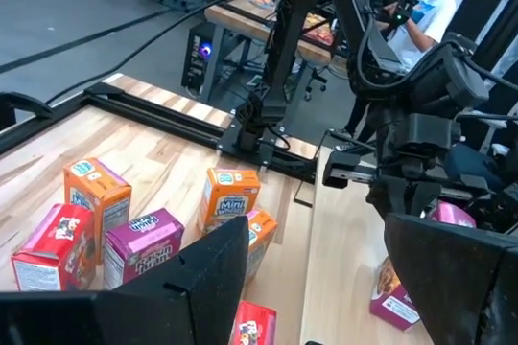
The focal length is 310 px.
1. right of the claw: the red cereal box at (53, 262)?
No
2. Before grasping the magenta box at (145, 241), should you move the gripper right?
No
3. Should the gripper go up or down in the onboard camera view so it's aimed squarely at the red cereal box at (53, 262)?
Down
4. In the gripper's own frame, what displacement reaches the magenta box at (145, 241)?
Left by 6.6 inches, down by 5.0 inches, forward by 7.7 inches
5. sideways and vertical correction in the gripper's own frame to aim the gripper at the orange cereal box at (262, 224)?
Left by 1.8 inches, down by 5.8 inches
